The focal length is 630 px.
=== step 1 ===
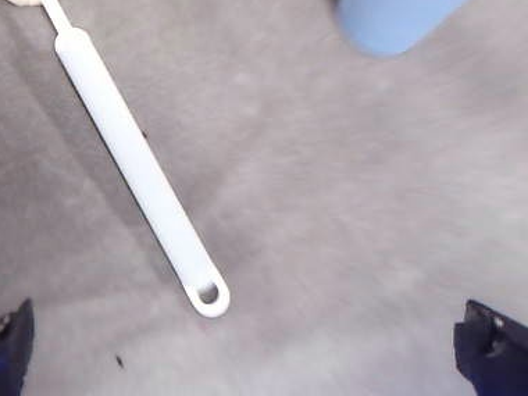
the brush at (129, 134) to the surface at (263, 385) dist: 6 inches
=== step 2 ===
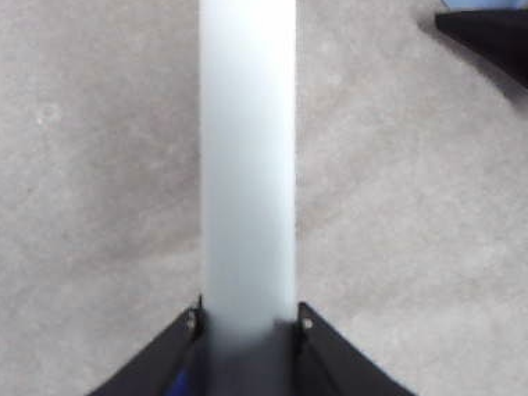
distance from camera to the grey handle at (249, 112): 4 inches
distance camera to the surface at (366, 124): 14 inches
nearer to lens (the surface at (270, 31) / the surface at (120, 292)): the surface at (270, 31)
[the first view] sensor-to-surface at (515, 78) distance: 17 inches
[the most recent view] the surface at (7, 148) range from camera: 13 inches
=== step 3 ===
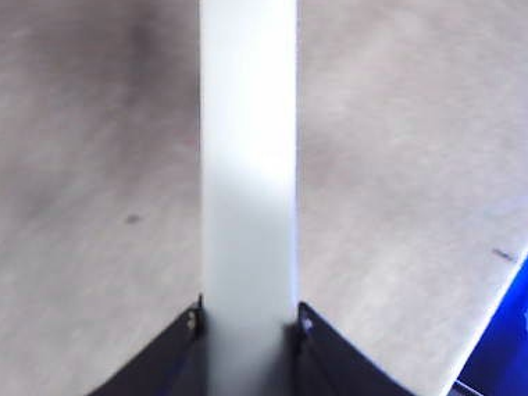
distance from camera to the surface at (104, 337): 11 inches
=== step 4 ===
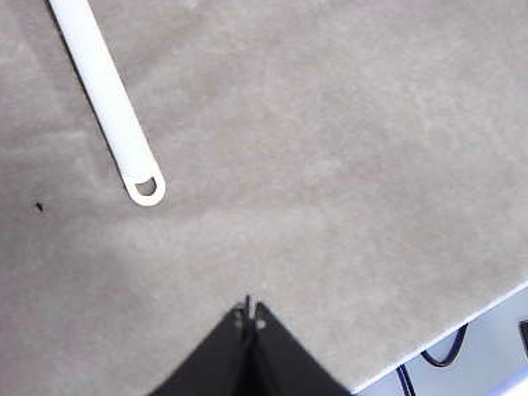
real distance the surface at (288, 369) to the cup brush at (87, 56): 10 inches
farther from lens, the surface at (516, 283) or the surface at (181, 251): the surface at (516, 283)
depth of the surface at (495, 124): 16 inches
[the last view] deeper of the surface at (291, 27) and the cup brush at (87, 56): the surface at (291, 27)
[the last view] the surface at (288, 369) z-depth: 4 inches
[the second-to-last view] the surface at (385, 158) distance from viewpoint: 11 inches
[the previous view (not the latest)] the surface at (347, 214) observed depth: 11 inches
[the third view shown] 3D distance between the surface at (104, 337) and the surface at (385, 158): 6 inches
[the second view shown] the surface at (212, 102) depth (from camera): 4 inches
